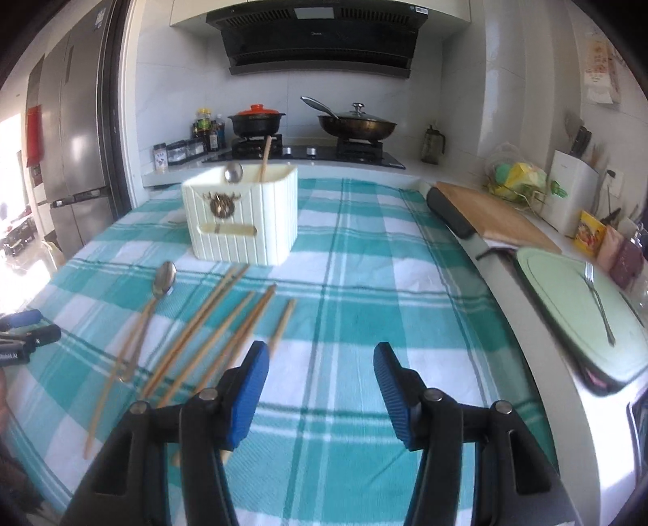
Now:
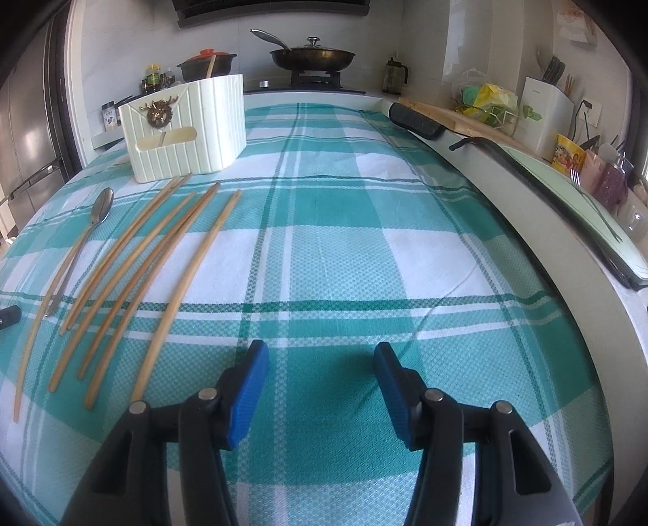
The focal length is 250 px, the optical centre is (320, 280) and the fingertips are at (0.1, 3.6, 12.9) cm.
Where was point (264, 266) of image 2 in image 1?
[316, 379]
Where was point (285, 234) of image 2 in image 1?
[333, 351]
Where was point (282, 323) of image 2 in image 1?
[327, 424]
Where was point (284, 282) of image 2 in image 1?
[331, 394]
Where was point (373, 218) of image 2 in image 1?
[401, 338]
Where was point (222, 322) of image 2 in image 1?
[285, 419]
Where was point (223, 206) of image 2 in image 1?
[282, 312]
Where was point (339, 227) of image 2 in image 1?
[373, 347]
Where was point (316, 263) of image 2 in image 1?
[355, 381]
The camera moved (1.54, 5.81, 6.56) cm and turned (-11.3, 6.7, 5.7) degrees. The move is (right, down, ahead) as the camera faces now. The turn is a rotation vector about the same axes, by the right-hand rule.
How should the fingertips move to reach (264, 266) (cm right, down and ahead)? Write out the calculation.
Same point in image 1: (316, 379)
Lens distortion: too large to triangulate
Depth by eye ≈ 16.6 cm
Right of the camera = (x - centre x) · depth / focal length = (264 - 320) · 16.6 / 250 = -3.7 cm
Down from the camera = (y - centre y) · depth / focal length = (266 - 280) · 16.6 / 250 = -0.9 cm
Offset = (right, down, depth) - fingertips = (-3.7, -0.9, 16.6) - (0.1, 3.6, 12.9) = (-3.8, -4.5, 3.7) cm
Would closing now pinch that exact spot? no
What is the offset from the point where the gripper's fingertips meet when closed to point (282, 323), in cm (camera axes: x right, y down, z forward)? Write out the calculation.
Same point in image 1: (327, 424)
Lens distortion: too large to triangulate
Depth by eye ≈ 13.7 cm
Right of the camera = (x - centre x) · depth / focal length = (282 - 320) · 13.7 / 250 = -2.1 cm
Down from the camera = (y - centre y) · depth / focal length = (323 - 280) · 13.7 / 250 = 2.4 cm
Offset = (right, down, depth) - fingertips = (-2.1, 2.4, 13.7) - (0.1, 3.6, 12.9) = (-2.2, -1.2, 0.8) cm
Would closing now pinch that exact spot? maybe
